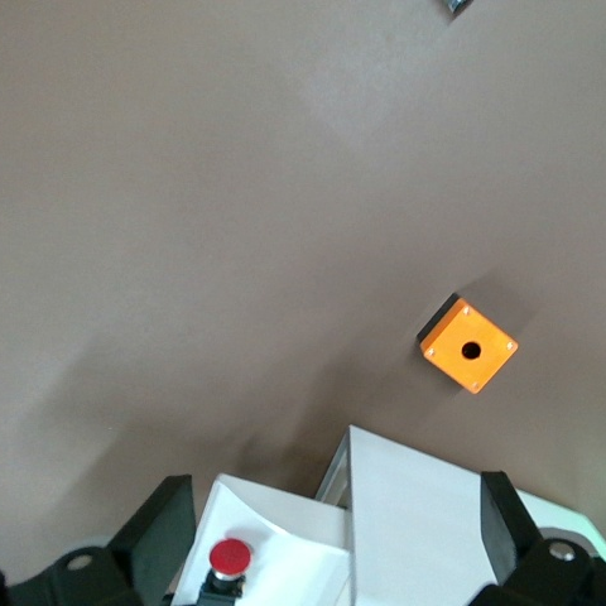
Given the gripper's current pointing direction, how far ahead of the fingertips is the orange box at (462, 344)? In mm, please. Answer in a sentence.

The orange box at (462, 344) lies ahead of the gripper tips, along the gripper axis, by 363 millimetres.

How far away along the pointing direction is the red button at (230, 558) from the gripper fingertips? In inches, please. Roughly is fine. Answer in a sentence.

The approach depth from the fingertips to the red button at (230, 558) is about 10 inches.

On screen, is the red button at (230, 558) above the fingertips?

No.

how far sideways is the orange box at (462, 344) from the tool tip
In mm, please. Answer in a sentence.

To line the gripper up with the orange box at (462, 344), it needs to move 115 millimetres right.

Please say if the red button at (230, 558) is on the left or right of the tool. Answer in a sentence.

The side of the gripper that the red button at (230, 558) is on is the left.

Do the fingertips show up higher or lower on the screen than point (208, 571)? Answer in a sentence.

The fingertips are higher in the image.

